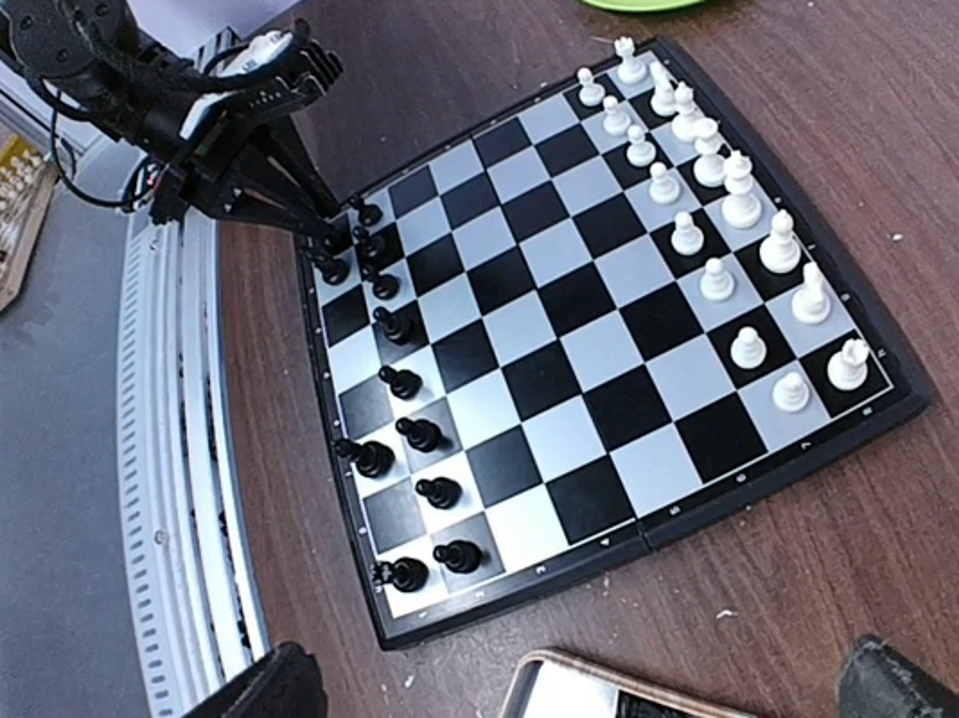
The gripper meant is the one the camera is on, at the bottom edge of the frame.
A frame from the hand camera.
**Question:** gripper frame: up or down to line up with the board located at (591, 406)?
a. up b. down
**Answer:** b

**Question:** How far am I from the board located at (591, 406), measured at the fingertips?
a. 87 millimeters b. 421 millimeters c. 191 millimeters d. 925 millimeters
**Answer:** c

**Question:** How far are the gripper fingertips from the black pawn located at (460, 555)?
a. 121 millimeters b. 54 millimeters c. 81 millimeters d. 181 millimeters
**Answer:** d

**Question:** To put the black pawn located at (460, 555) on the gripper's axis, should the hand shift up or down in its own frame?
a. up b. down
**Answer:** b

